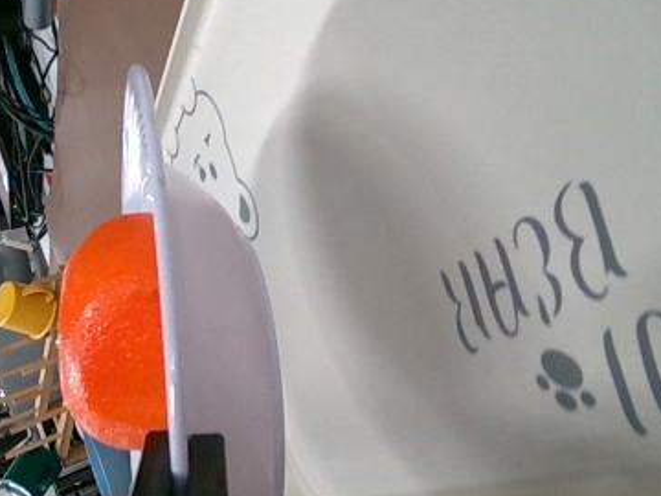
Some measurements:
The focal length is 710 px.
Kindly provide the distance between the plate at (223, 373) and the orange at (114, 327). I need it in cm. Roughly is fine. Say it as you would aloud. Answer: five centimetres
Kindly provide the distance between pixel (349, 254) and the tray at (509, 79). I need it in cm. Roughly is fine. Say it as you would aloud. Answer: twelve centimetres
Kindly provide the distance between pixel (593, 366) and pixel (210, 6). I need it in cm. Roughly is fine. Say it as you would aloud. Answer: twenty-four centimetres
Kindly provide the distance between pixel (351, 221) and pixel (107, 228). I need it in cm. Roughly is fine. Say it as you would aloud. Answer: twelve centimetres
Kindly provide the distance between pixel (603, 349) and pixel (522, 162). I need it in cm. Roughly is fine. Say it as you would aloud. Answer: six centimetres
Does the plate at (223, 373) appear closer to the camera than pixel (593, 366) in this picture? Return a boolean. Answer: true
